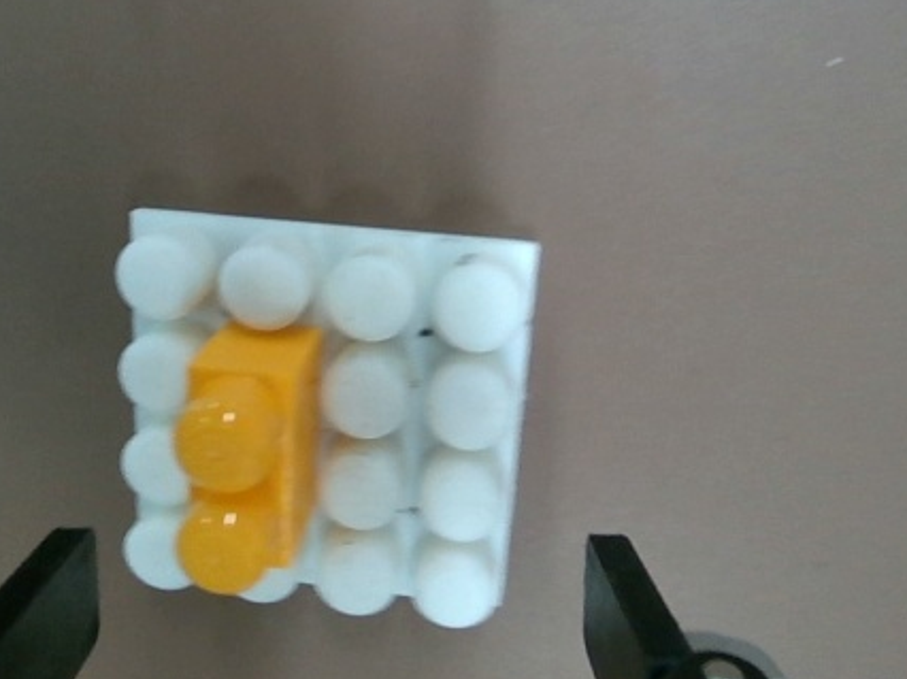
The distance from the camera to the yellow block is 21.1 cm.
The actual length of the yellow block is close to 7.3 cm.
